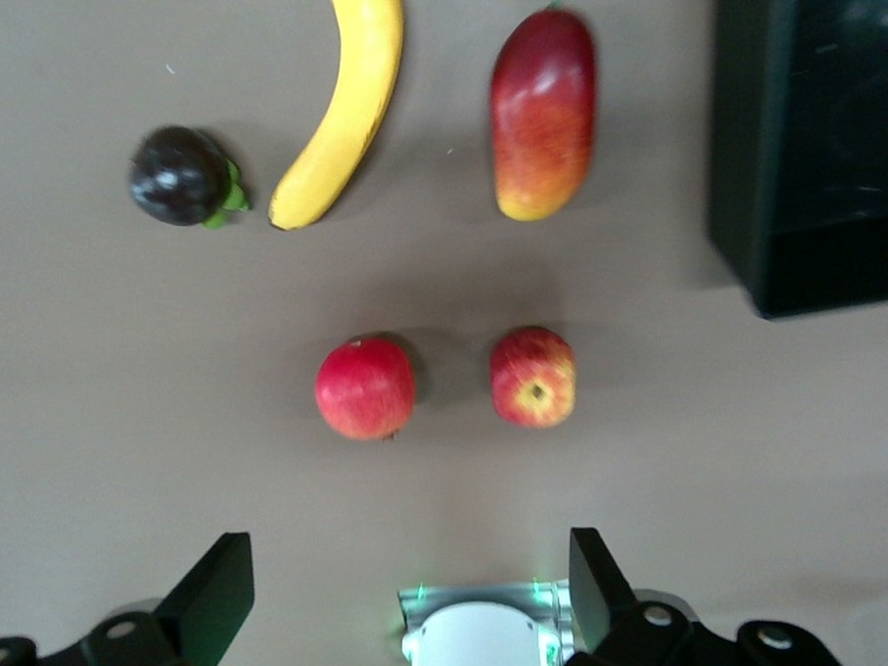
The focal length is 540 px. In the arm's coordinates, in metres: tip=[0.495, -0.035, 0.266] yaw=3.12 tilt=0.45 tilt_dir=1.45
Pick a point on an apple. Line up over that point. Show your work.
Apple: at (532, 360)
Spot straight below the gripper: (450, 235)
Error right in the picture ≈ 0.060 m
Error up in the picture ≈ -0.074 m
Picture right, in the arm's axes = (cos(yaw), sin(yaw)) = (cos(3.12), sin(3.12)) = (-1.000, 0.022)
Picture up, in the arm's axes = (-sin(yaw), cos(yaw)) = (-0.022, -1.000)
Move = error right · picture right + error up · picture up = 0.060 · (-1.000, 0.022) + (-0.074) · (-0.022, -1.000) = (-0.058, 0.075) m
Goal = tip + move = (0.495, -0.035) + (-0.058, 0.075) = (0.437, 0.040) m
Length of the move = √((-0.058)² + 0.075²) = 0.095 m
Lined up already (within 0.02 m)? 0.095 ≥ 0.02, so no
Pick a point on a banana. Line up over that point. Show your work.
Banana: at (371, 24)
Spot straight below the gripper: (450, 235)
Error right in the picture ≈ -0.042 m
Error up in the picture ≈ 0.136 m
Picture right, in the arm's axes = (cos(yaw), sin(yaw)) = (cos(3.12), sin(3.12)) = (-1.000, 0.022)
Picture up, in the arm's axes = (-sin(yaw), cos(yaw)) = (-0.022, -1.000)
Move = error right · picture right + error up · picture up = -0.042 · (-1.000, 0.022) + 0.136 · (-0.022, -1.000) = (0.039, -0.137) m
Goal = tip + move = (0.495, -0.035) + (0.039, -0.137) = (0.534, -0.172) m
Length of the move = √(0.039² + (-0.137)²) = 0.142 m
Lined up already (within 0.02 m)? 0.142 ≥ 0.02, so no
